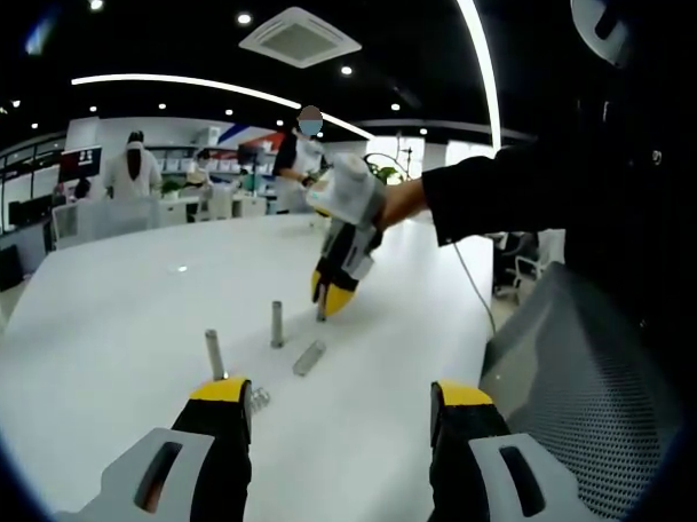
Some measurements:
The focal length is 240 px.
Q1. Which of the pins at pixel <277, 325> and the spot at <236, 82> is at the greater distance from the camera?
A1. The spot at <236, 82>

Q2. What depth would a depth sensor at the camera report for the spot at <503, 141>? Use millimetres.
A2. Approx. 3382 mm

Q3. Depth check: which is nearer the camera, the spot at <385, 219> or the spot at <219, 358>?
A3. The spot at <219, 358>

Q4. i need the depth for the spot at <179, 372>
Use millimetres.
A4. Approx. 189 mm

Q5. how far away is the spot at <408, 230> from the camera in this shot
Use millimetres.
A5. Approx. 1380 mm

